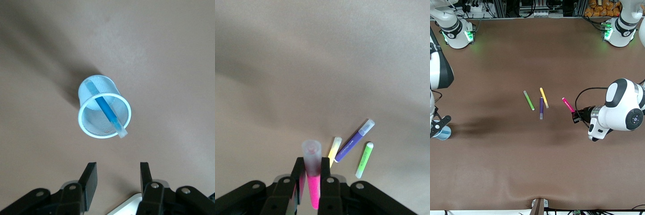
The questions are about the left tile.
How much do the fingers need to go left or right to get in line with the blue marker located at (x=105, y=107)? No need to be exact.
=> It comes to 3 centimeters to the left.
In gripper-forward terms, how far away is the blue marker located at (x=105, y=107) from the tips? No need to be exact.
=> The blue marker located at (x=105, y=107): 15 centimeters.
